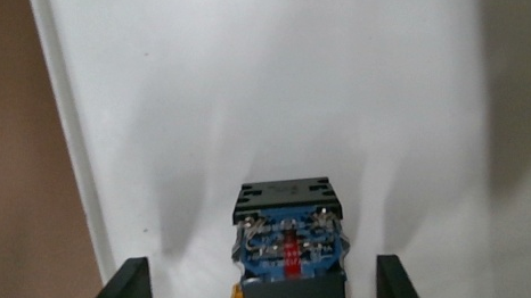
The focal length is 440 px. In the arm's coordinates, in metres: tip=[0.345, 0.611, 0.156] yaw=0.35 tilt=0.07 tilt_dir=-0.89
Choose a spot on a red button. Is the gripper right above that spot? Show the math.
Red button: pixel (289, 261)
Spot straight below the gripper: (262, 268)
Gap right in the image ~ 0.009 m
Gap up in the image ~ 0.020 m
Image right, in the arm's axes = (cos(yaw), sin(yaw)) = (cos(0.35), sin(0.35)) = (0.939, 0.343)
Image up, in the arm's axes = (-sin(yaw), cos(yaw)) = (-0.343, 0.939)
Move = gap right * image right + gap up * image up = 0.009 * (0.939, 0.343) + 0.020 * (-0.343, 0.939) = (0.002, 0.022) m
Goal = tip + move = (0.345, 0.611) + (0.002, 0.022) = (0.347, 0.633) m
Distance to move = sqrt(0.002**2 + 0.022**2) = 0.022 m
Lined up (within 0.02 m)? 0.022 >= 0.02, so no
